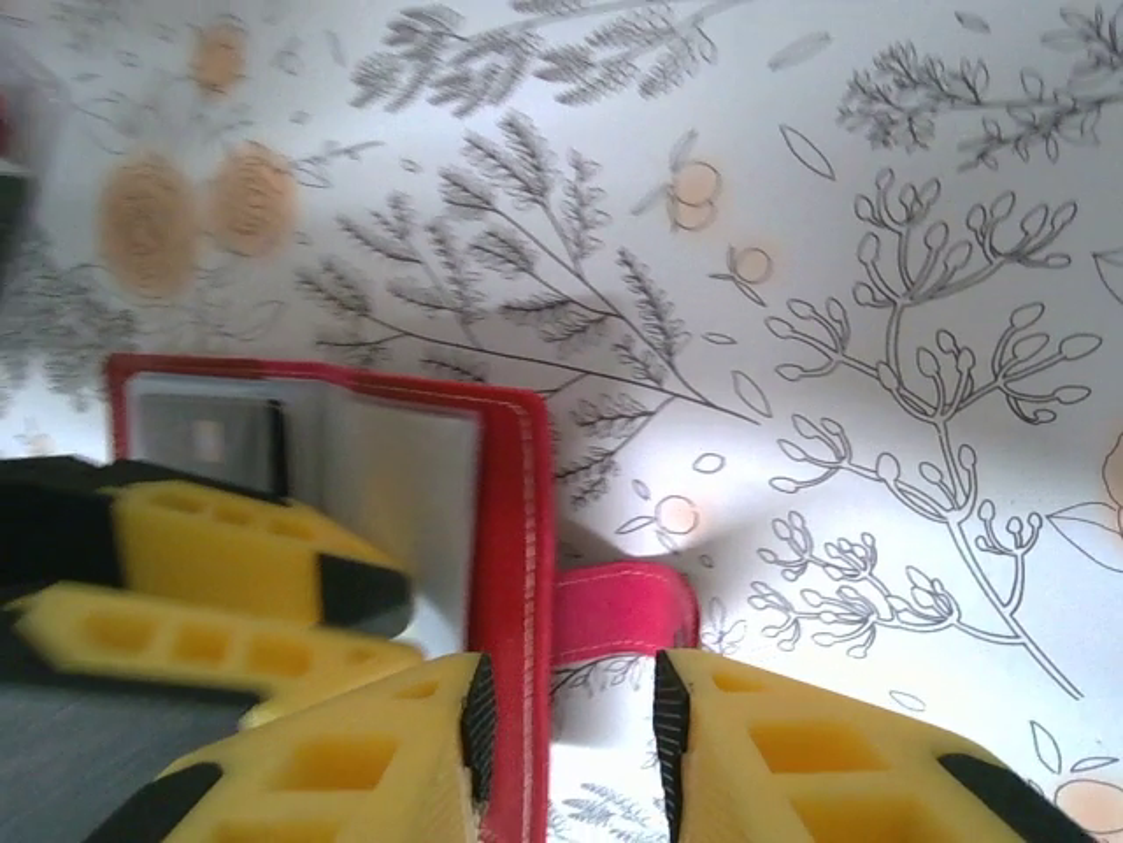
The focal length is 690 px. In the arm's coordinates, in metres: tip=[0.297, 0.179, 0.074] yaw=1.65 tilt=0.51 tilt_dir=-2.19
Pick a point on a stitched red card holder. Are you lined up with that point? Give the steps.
Stitched red card holder: at (513, 566)
Spot straight below the gripper: (684, 550)
Offset right in the picture: about -0.032 m
Offset up in the picture: about -0.001 m
Picture right, in the arm's axes = (cos(yaw), sin(yaw)) = (cos(1.65), sin(1.65)) = (-0.079, 0.997)
Picture up, in the arm's axes = (-sin(yaw), cos(yaw)) = (-0.997, -0.079)
Move = offset right * picture right + offset up * picture up = -0.032 * (-0.079, 0.997) + (-0.001) * (-0.997, -0.079) = (0.004, -0.032) m
Goal = tip + move = (0.297, 0.179) + (0.004, -0.032) = (0.301, 0.147) m
Length of the move = sqrt(0.004^2 + (-0.032)^2) = 0.032 m
Lined up (within 0.02 m)? 0.032 >= 0.02, so no
